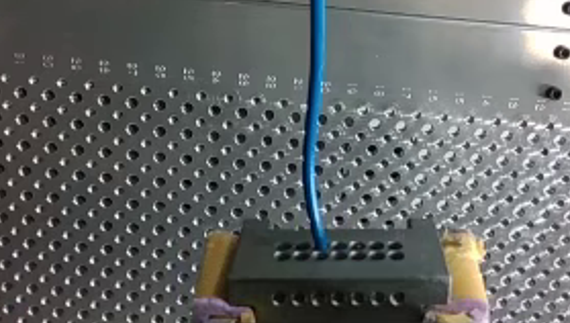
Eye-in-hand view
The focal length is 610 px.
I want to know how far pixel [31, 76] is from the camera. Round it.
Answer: 46 cm
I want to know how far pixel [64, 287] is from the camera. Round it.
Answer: 51 cm
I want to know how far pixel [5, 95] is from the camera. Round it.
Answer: 47 cm
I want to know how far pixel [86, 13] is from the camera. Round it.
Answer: 44 cm
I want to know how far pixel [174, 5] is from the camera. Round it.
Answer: 44 cm
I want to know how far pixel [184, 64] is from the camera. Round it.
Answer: 45 cm
